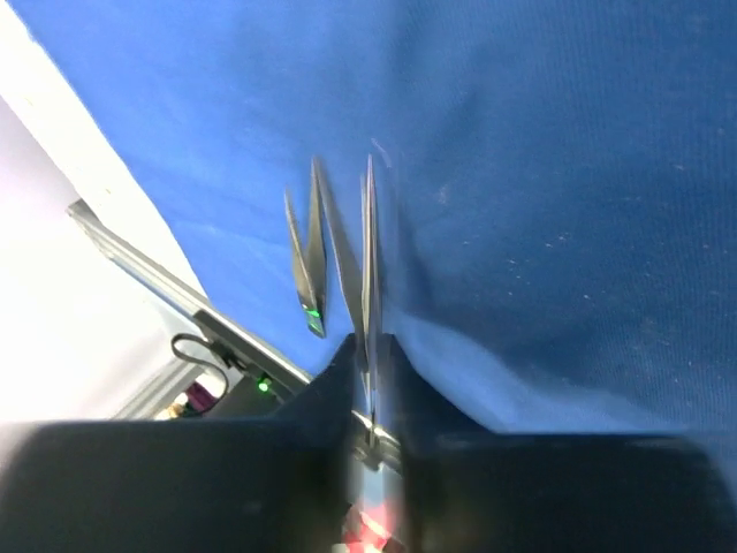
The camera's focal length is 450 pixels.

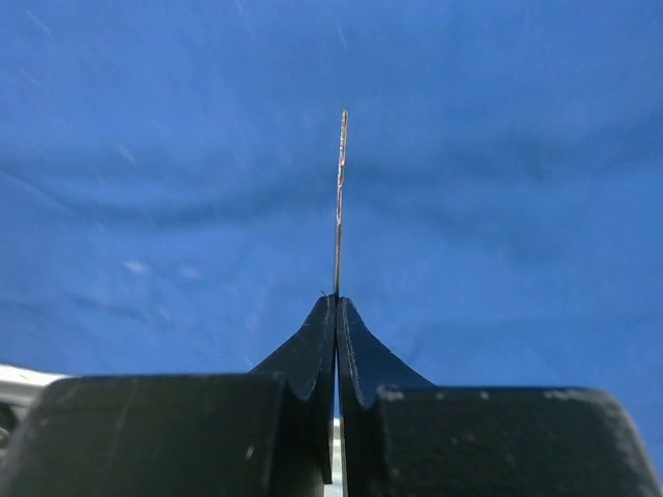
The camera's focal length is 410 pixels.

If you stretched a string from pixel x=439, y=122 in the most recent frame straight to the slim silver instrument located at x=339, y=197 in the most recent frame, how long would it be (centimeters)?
6.7
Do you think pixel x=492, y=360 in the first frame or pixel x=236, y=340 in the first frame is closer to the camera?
pixel x=492, y=360 in the first frame
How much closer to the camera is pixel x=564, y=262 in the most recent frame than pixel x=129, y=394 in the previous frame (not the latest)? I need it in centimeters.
41.6
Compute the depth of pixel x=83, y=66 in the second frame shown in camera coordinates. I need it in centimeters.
22.2
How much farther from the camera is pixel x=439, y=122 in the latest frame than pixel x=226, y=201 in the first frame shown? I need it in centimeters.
3.0
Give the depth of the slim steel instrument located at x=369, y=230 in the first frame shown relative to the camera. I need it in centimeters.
12.4
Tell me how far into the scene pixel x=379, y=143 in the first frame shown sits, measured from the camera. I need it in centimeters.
9.7
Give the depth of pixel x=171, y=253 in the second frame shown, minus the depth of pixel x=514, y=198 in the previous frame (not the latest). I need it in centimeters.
19.5
